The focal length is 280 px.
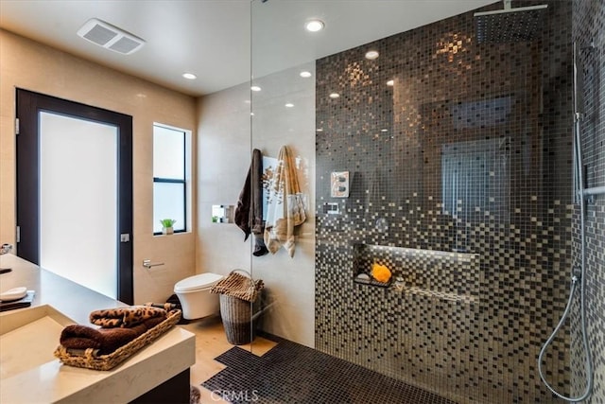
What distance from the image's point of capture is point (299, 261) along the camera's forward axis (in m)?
2.62

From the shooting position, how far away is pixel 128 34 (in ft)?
7.02

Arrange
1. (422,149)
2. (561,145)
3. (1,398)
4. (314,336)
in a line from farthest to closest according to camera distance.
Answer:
(314,336), (422,149), (561,145), (1,398)

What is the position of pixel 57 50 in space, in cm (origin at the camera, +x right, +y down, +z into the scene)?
(-208, -128, 239)

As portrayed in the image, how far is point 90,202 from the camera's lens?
8.89 ft

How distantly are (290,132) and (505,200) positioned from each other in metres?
1.75

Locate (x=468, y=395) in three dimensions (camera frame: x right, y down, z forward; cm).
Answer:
(111, 129, 188)

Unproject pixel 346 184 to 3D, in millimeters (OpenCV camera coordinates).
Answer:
(373, -145, 2393)

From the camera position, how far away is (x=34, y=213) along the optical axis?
2275mm

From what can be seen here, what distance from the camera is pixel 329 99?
2.45 metres

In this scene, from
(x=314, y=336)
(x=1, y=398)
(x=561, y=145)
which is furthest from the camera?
(x=314, y=336)

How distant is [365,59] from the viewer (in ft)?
7.50

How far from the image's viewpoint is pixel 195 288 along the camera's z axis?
9.31ft

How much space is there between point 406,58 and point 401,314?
192 centimetres

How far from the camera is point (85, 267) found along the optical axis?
2689 millimetres

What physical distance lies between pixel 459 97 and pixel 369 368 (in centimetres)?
213

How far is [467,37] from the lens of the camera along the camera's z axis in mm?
1879

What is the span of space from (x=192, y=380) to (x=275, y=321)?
0.89 m

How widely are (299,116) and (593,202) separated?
2044mm

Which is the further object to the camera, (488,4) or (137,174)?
(137,174)

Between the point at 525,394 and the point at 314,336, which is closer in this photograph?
the point at 525,394

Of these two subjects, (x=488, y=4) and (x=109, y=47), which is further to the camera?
(x=109, y=47)

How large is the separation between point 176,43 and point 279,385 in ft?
9.18
